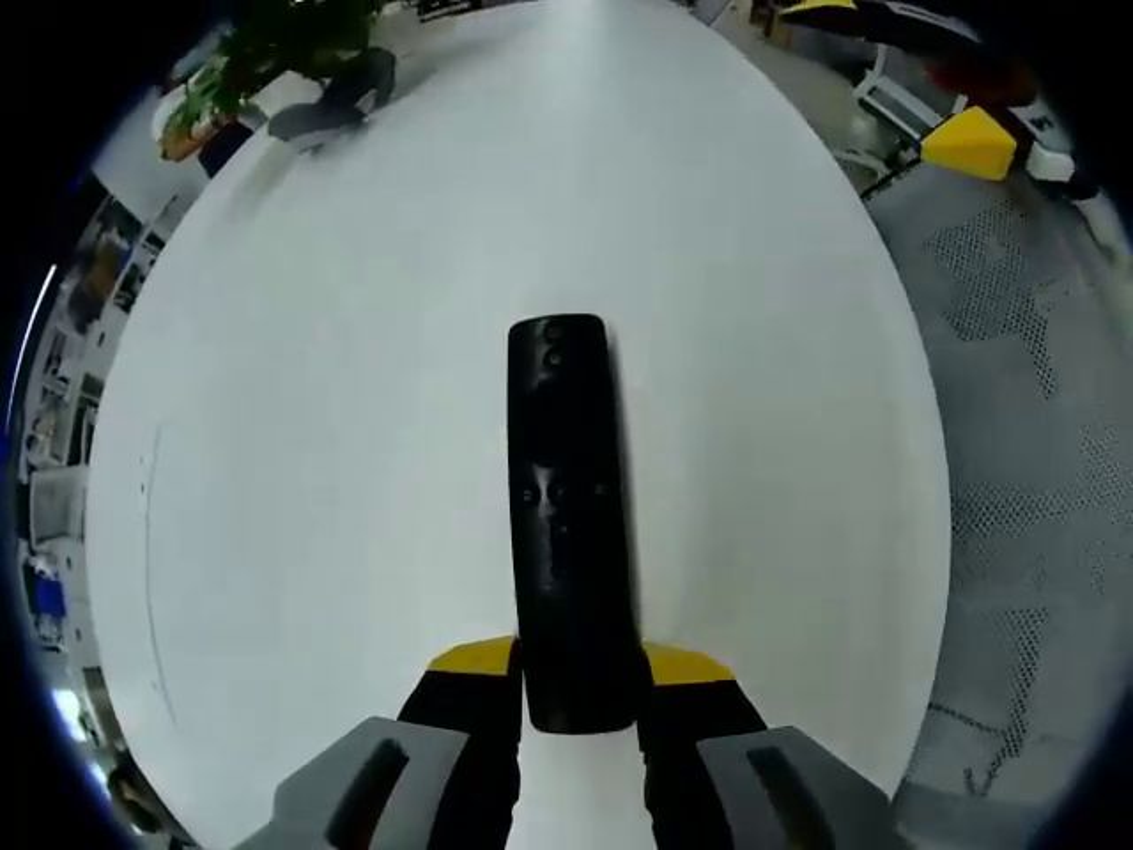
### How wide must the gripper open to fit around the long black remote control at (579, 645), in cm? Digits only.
3.6

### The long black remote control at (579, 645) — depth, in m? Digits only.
0.103

